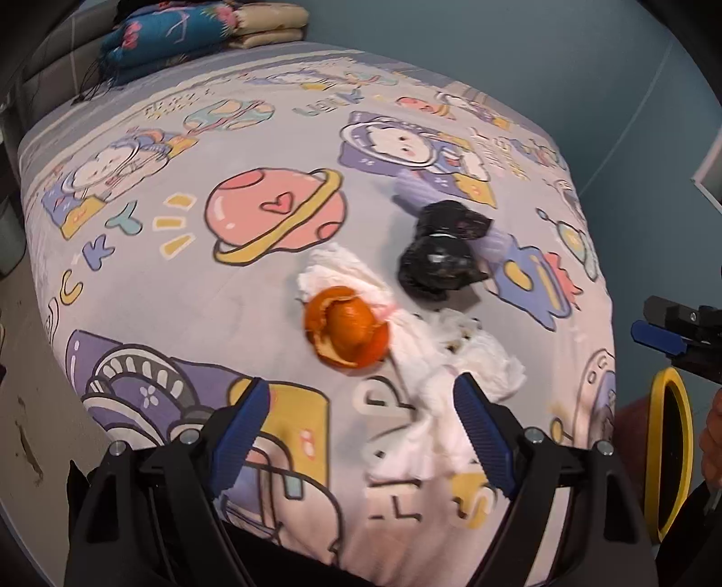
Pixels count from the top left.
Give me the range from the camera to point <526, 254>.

32.5 centimeters

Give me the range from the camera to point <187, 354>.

16.9 centimeters

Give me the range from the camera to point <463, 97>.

81.0 centimeters

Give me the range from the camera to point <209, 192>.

26.0 centimeters

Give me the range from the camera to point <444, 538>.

13.9 centimeters

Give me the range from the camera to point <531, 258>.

32.3 centimeters

